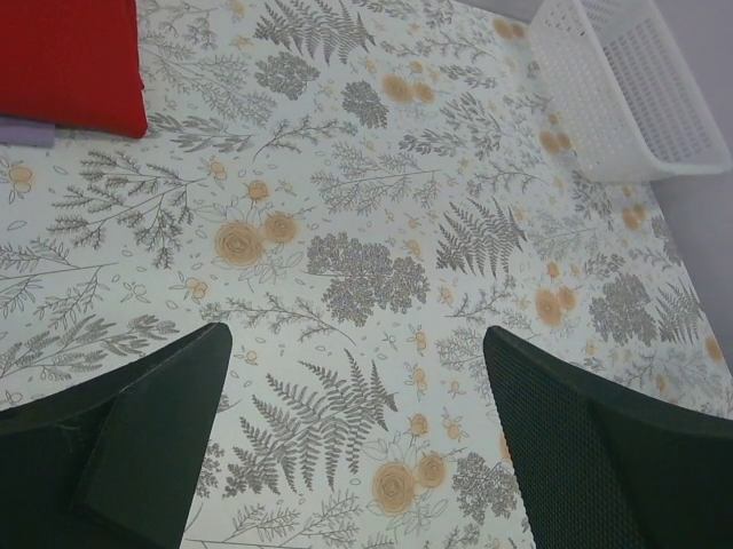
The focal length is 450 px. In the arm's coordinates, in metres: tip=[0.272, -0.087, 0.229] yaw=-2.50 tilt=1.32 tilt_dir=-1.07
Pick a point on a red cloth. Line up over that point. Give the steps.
Red cloth: at (70, 65)
Spot straight below the gripper: (212, 405)
Error right in the image ≈ -0.138 m
Error up in the image ≈ 0.223 m
Image right, in the arm's axes = (cos(yaw), sin(yaw)) = (cos(-2.50), sin(-2.50)) = (-0.801, -0.598)
Image up, in the arm's axes = (-sin(yaw), cos(yaw)) = (0.598, -0.801)
Move = error right × image right + error up × image up = -0.138 × (-0.801, -0.598) + 0.223 × (0.598, -0.801) = (0.244, -0.096) m
Target = tip + move = (0.272, -0.087) + (0.244, -0.096) = (0.516, -0.183) m
Distance to move = √(0.244² + (-0.096)²) = 0.262 m
Lined up before the move (within 0.02 m)? 0.262 ≥ 0.02, so no
